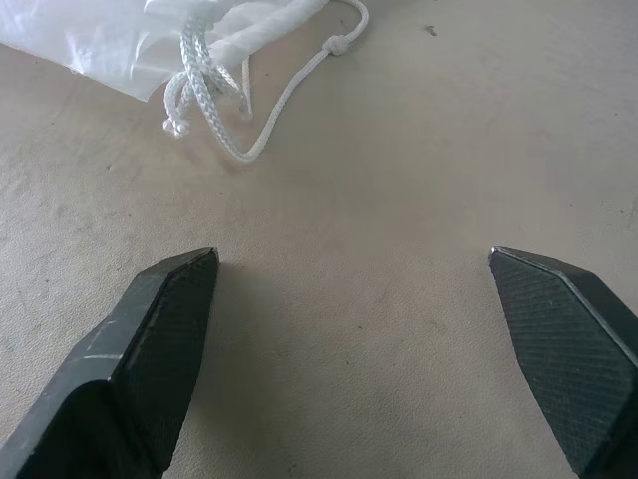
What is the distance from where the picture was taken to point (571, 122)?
143 millimetres

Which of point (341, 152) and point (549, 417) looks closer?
point (549, 417)

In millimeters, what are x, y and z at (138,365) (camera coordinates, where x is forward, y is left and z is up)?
(60, 27, -19)

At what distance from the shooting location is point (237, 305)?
0.321ft

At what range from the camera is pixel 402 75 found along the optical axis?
0.147m

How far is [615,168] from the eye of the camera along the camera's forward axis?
132mm

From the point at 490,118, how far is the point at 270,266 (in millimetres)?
97

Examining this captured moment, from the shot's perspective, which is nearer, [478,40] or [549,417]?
[549,417]

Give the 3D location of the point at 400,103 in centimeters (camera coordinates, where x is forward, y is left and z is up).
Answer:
(13.9, -2.9, 4.9)

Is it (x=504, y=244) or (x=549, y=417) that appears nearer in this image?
(x=549, y=417)

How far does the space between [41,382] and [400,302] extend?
0.273 feet

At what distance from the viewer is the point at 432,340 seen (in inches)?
3.81

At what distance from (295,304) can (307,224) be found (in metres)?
0.024

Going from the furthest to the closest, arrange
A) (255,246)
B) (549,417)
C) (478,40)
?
(478,40) > (255,246) > (549,417)

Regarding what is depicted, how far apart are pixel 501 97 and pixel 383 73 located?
0.149 ft

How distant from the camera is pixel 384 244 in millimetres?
109

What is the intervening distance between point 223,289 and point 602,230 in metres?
0.113

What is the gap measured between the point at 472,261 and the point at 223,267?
6.7cm

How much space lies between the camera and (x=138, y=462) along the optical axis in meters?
0.063

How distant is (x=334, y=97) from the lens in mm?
136

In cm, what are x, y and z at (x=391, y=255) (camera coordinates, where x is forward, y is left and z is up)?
(10.8, -2.0, -0.3)

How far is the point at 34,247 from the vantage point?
0.326 ft

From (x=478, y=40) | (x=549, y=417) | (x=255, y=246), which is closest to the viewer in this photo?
(x=549, y=417)
